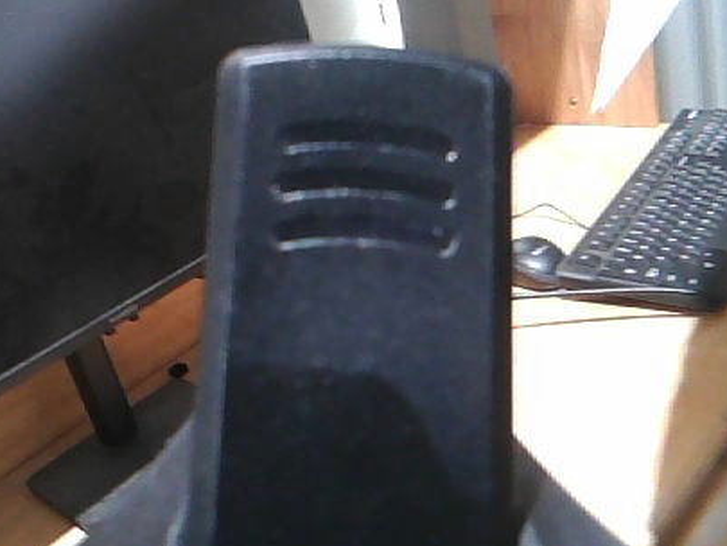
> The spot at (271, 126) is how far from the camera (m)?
0.089 meters.
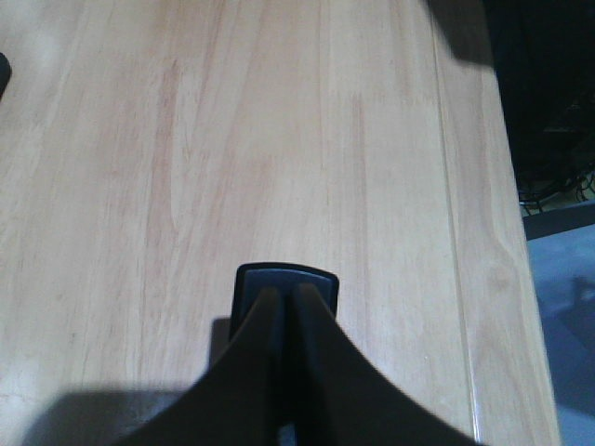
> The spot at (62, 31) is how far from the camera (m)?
0.281 meters.
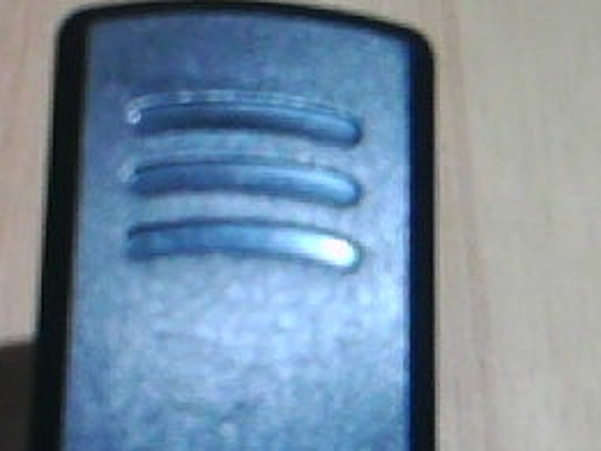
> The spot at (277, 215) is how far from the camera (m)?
0.082 meters.
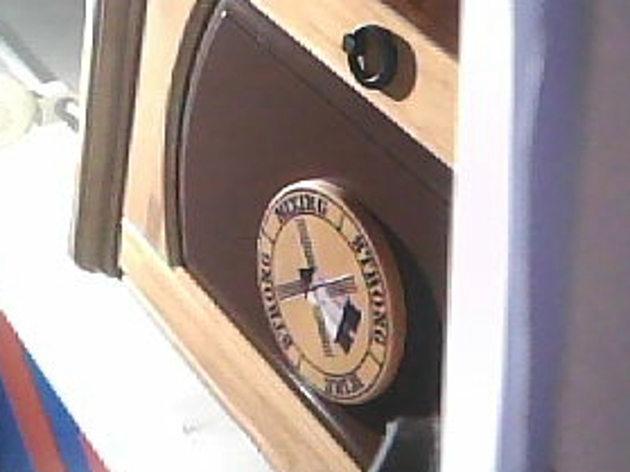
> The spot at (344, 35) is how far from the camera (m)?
0.845 meters.
